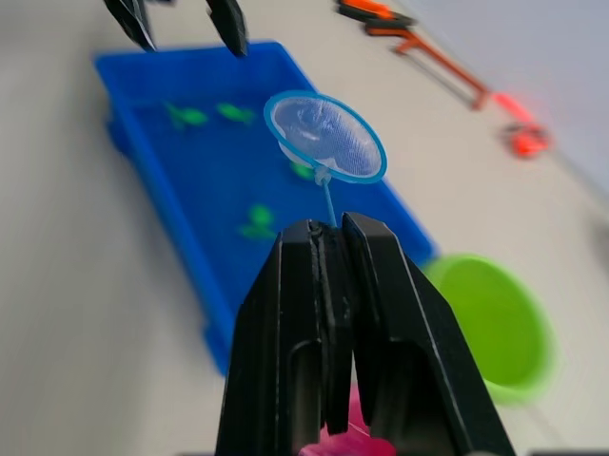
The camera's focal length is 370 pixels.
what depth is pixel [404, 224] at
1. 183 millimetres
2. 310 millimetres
2.
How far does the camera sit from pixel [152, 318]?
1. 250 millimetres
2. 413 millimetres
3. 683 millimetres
1.
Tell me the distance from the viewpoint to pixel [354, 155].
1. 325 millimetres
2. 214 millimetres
2.
